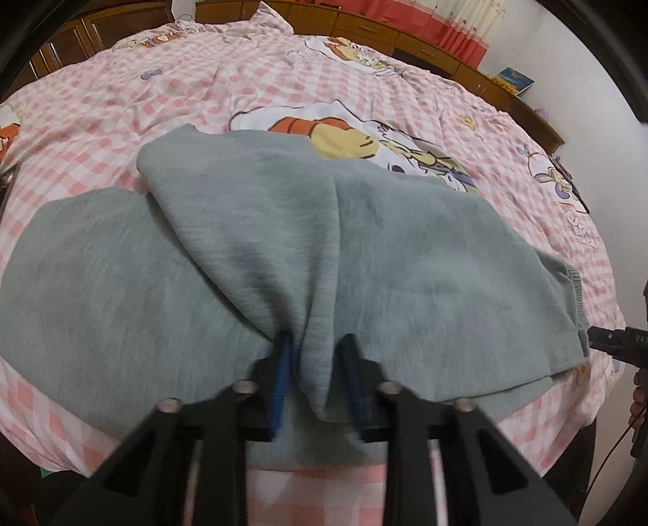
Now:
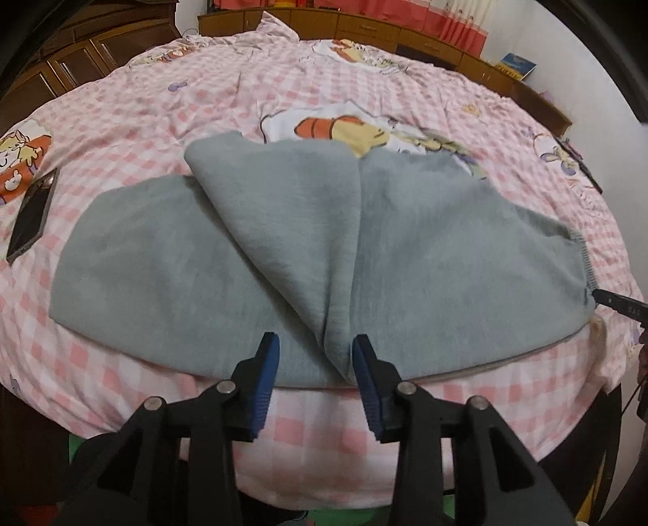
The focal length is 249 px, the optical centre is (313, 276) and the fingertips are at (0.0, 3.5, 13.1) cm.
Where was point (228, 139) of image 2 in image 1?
[186, 137]
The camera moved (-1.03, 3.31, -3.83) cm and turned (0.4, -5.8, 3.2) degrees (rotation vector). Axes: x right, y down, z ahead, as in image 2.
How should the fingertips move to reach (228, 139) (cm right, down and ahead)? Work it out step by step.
Match in image 1: (186, 137)
Lens distortion: too large to triangulate
Depth ≈ 18.8 cm
Right of the camera ≈ -7.6 cm
Down from the camera ≈ -12.3 cm
From the fingertips = (right, down, depth) - fingertips = (-7.6, -12.3, 18.8) - (0.0, 3.5, 13.1) = (-7.6, -15.8, 5.7) cm
Would the fingertips close on that exact spot? no
